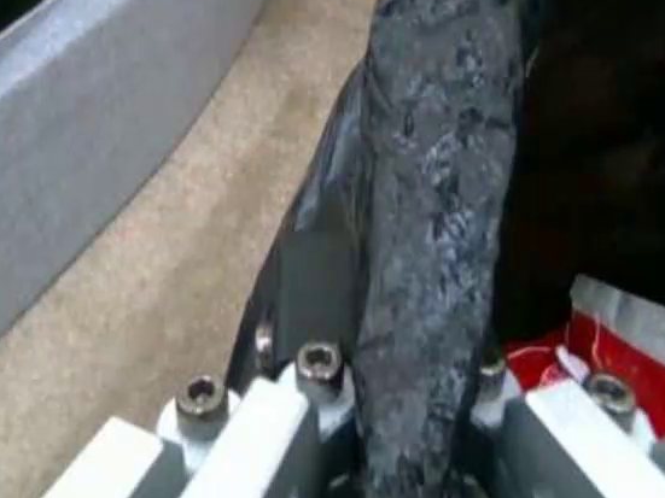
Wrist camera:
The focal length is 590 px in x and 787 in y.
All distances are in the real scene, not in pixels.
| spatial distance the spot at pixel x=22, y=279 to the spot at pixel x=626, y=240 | 48.7 centimeters |
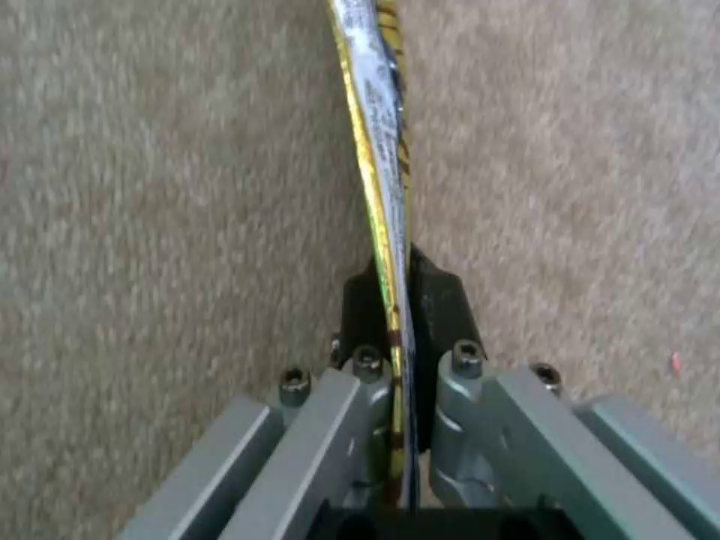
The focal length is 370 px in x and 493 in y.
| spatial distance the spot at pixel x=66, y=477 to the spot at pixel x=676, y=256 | 27.0 centimeters |
